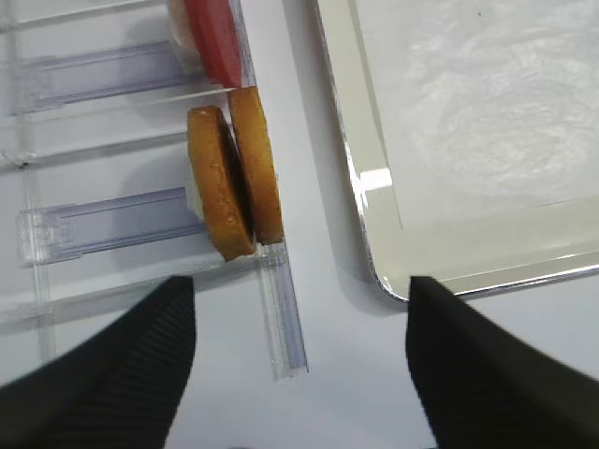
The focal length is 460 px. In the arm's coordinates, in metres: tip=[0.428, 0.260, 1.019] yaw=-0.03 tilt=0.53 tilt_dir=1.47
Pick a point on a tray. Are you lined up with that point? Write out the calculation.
Tray: at (502, 238)
Where the gripper would land: (287, 286)
Error right in the image: about 0.157 m
Error up in the image: about 0.034 m
Image right, in the arm's axes = (cos(yaw), sin(yaw)) = (cos(-0.03), sin(-0.03)) = (1.000, -0.030)
Image up, in the arm's axes = (-sin(yaw), cos(yaw)) = (0.030, 1.000)
Move = error right * image right + error up * image up = 0.157 * (1.000, -0.030) + 0.034 * (0.030, 1.000) = (0.158, 0.029) m
New position = tip + move = (0.428, 0.260) + (0.158, 0.029) = (0.586, 0.289) m
Distance to move = sqrt(0.158^2 + 0.029^2) = 0.161 m
Lined up (within 0.02 m)? 0.161 >= 0.02, so no
